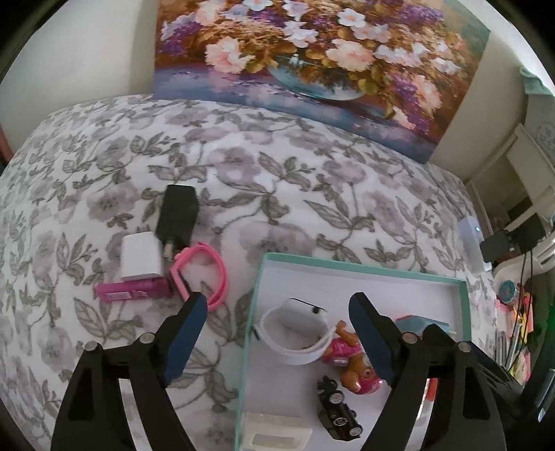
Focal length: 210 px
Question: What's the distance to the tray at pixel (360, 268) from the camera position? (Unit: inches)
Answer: 7.8 inches

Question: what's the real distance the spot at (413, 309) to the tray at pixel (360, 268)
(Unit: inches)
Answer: 4.1 inches

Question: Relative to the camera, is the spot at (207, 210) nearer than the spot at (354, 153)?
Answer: yes

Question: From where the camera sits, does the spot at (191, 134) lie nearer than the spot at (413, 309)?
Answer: no

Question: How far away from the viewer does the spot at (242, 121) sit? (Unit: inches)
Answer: 12.2 inches

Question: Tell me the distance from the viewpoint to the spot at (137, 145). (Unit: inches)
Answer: 10.0 inches

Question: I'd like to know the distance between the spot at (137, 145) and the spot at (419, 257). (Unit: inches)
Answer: 17.7 inches

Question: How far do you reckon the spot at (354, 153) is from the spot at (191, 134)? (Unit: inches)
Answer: 10.4 inches

